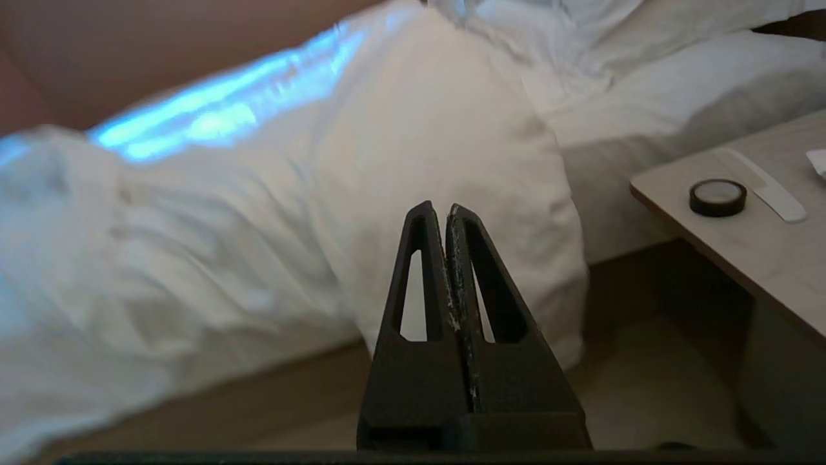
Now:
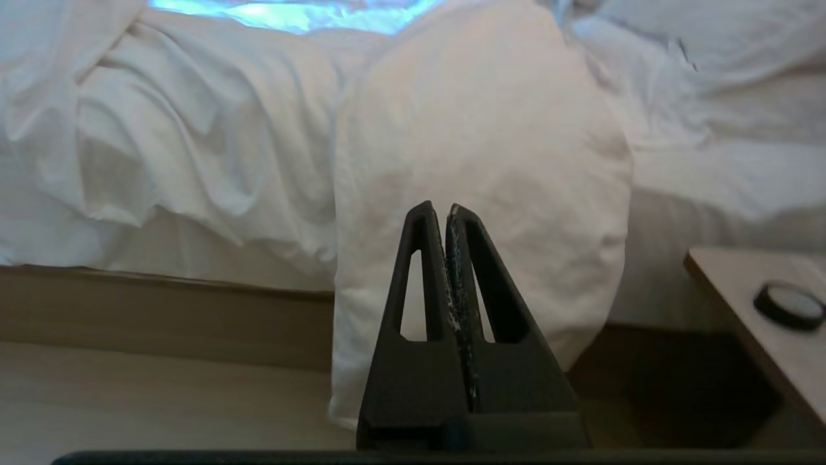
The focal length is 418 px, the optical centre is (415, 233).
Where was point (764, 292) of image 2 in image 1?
[693, 195]
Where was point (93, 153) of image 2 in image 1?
[139, 310]
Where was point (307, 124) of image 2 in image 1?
[287, 218]
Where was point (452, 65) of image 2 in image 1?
[377, 120]
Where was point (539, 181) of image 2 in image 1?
[480, 184]
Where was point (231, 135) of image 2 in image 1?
[234, 250]
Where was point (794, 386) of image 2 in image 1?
[731, 263]
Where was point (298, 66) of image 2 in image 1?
[261, 176]
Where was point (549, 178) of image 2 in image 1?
[487, 179]
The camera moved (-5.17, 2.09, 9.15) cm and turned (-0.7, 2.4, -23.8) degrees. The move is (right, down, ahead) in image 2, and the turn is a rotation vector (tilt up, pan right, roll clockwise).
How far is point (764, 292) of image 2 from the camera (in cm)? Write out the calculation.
Same point in image 1: (693, 195)
Lens distortion: small
Corrected for the turn = (693, 195) rotated by (0.7, -2.4, 23.8) degrees = (662, 300)
Disparity in x = 662 - 764 = -102 px
Pixels from centre = 662 - 415 = 247 px
Depth = (focal length * move right - pixels from centre * move ahead) / disparity = (418 * (-5.17) - 247 * 9.15) / (-102) = (-2161.06 - 2260.05) / (-102) = -4421.11 / (-102) = 43.3 cm
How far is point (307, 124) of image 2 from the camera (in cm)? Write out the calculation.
Same point in image 1: (287, 218)
Lens distortion: small
Corrected for the turn = (287, 218) rotated by (0.7, -2.4, 23.8) degrees = (286, 158)
Disparity in y = 158 - 124 = 34 px
Pixels from centre = 158 - 233 = -75 px
Depth = (focal length * move down - pixels from centre * move ahead) / disparity = (418 * 2.09 - (-75) * 9.15) / 34 = (873.62 - (-686.25)) / 34 = 1559.87 / 34 = 45.9 cm
